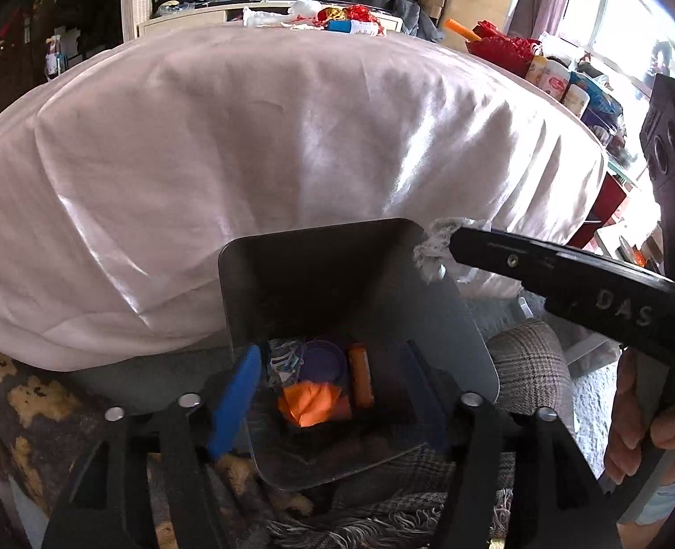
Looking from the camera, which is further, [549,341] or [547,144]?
[549,341]

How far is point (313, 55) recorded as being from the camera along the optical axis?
0.10 metres

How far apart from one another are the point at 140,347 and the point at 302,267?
19.7 cm

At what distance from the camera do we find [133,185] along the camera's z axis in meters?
0.12

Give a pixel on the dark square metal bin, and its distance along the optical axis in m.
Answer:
[314,284], 0.297 m

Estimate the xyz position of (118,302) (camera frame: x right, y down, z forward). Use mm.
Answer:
(-184, 23, 176)

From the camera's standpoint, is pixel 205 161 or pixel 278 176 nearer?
pixel 205 161

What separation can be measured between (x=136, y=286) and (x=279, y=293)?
151 millimetres

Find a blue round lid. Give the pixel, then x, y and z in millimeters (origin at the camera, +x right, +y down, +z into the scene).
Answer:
(323,359), at (-19, 120, 373)

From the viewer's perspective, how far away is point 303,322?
362 mm

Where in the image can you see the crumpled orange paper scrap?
(310, 404)

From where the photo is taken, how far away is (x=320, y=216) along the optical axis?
8.48 inches

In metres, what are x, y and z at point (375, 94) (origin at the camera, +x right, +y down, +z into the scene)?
(0.022, -0.100, 0.127)

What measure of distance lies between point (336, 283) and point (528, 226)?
9.59 inches

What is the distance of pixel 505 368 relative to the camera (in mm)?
269

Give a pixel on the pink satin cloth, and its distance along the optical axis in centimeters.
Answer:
(243,146), 13.6 centimeters

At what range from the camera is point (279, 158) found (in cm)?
15.2

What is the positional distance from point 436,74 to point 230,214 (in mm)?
166

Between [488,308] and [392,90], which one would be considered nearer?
[392,90]

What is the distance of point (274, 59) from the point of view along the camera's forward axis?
99 millimetres

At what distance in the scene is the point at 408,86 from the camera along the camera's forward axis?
0.13 meters
